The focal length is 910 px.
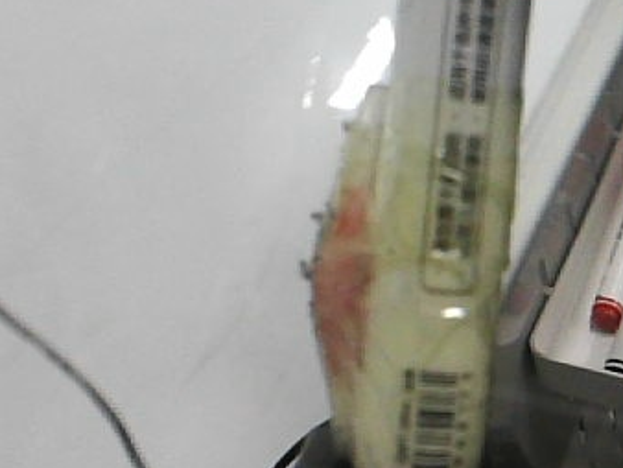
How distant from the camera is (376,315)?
0.340ft

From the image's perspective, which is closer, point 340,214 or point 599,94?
point 340,214

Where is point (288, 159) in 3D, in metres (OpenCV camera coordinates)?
(-0.006, -0.021, 0.263)

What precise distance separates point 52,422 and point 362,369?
0.415 feet

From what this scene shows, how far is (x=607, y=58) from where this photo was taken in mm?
333

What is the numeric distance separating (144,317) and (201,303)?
1.5cm

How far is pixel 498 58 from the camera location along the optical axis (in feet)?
0.332

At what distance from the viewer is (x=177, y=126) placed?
9.93 inches

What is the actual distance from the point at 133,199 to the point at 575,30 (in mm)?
188

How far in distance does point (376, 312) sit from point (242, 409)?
0.435ft

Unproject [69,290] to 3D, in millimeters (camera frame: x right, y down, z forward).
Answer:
(-57, 13, 224)

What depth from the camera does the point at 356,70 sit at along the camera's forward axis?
286mm

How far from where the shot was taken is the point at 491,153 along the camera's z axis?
0.102 meters

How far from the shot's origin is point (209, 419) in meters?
0.225

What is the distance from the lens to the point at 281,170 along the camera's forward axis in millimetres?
261

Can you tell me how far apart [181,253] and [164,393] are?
0.037 meters

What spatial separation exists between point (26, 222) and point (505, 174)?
0.499 ft

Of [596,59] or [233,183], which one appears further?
[596,59]

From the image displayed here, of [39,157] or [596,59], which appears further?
[596,59]

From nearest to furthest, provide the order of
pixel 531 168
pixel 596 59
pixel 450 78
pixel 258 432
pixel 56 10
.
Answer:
pixel 450 78 < pixel 258 432 < pixel 56 10 < pixel 531 168 < pixel 596 59

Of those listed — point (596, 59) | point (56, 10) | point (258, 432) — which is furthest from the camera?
point (596, 59)

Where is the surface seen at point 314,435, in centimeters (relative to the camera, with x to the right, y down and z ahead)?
(0.0, 2.4, 11.0)

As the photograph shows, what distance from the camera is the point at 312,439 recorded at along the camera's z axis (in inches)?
4.25
